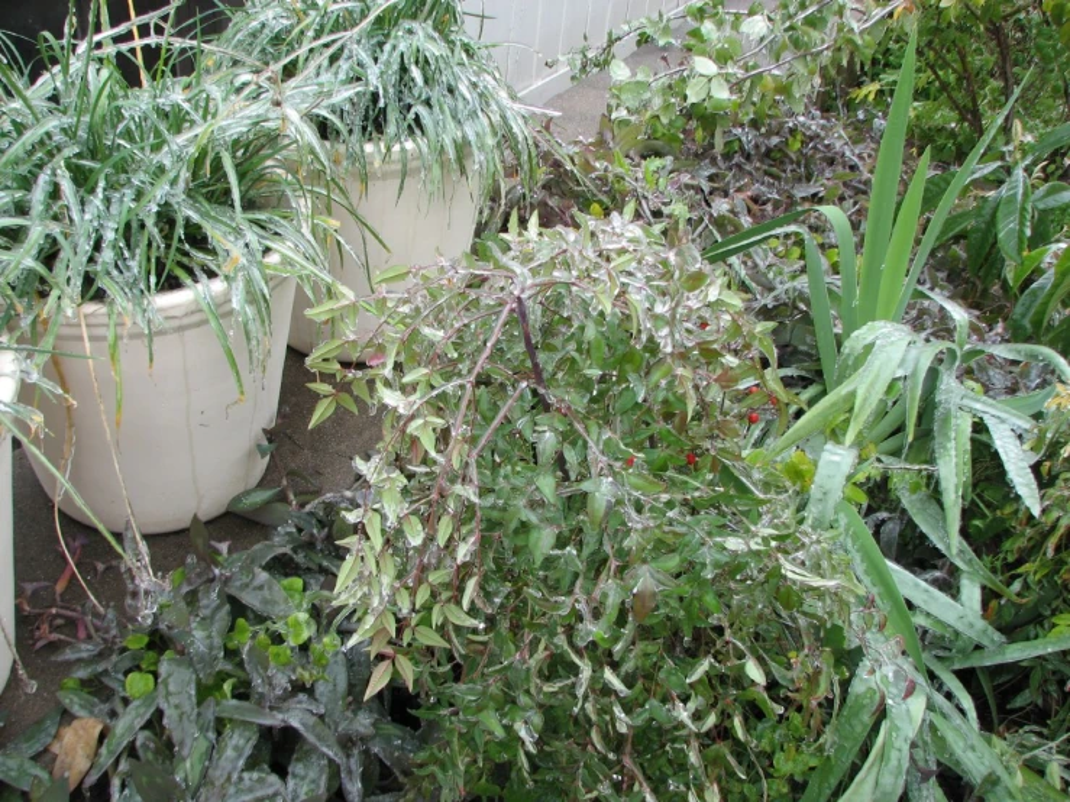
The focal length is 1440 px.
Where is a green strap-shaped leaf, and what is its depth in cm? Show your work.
Position in the image: (885, 188)
Edge pixels: (862, 322), (914, 32)
Size in pixels = √((914 - 862)² + (322 - 32)²) = 295 px
Real size ≈ 46.1 cm
Distance = focal length × real size / size in pixels = 1440 × 46.1 / 295 = 225.0 cm
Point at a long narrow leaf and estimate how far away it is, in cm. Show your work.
Position in the image: (950, 204)
Edge pixels: (892, 317), (1022, 83)
Size in pixels = √((1022 - 892)² + (317 - 83)²) = 268 px
Real size ≈ 41.7 cm
Distance = focal length × real size / size in pixels = 1440 × 41.7 / 268 = 224.1 cm
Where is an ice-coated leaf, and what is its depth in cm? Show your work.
Position in the image: (879, 581)
Edge pixels: (840, 503), (924, 672)
Size in pixels = √((924 - 840)² + (672 - 503)²) = 189 px
Real size ≈ 25.9 cm
Distance = focal length × real size / size in pixels = 1440 × 25.9 / 189 = 197.3 cm
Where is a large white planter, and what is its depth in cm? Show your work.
Position in the image: (164, 413)
Edge pixels: (60, 505), (294, 285)
Size in pixels = √((294 - 60)² + (505 - 285)²) = 321 px
Real size ≈ 48.2 cm
Distance = focal length × real size / size in pixels = 1440 × 48.2 / 321 = 216.2 cm
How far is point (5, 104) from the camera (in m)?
2.073
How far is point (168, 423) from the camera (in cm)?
213.0
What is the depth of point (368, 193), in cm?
254.2
